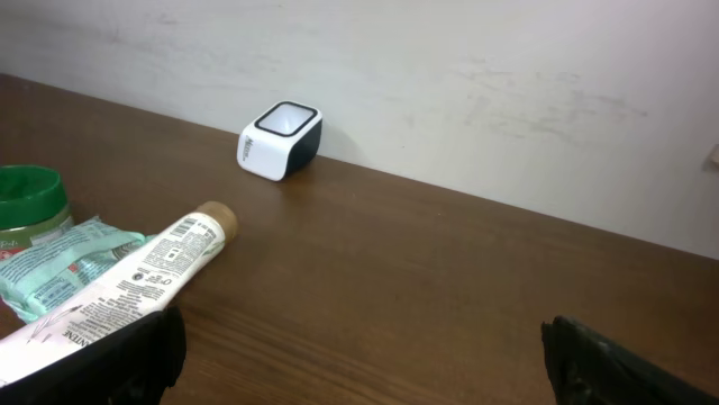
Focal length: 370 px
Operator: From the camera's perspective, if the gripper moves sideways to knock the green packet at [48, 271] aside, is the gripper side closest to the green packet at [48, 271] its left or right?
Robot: left
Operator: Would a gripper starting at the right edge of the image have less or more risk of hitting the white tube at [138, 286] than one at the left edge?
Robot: less
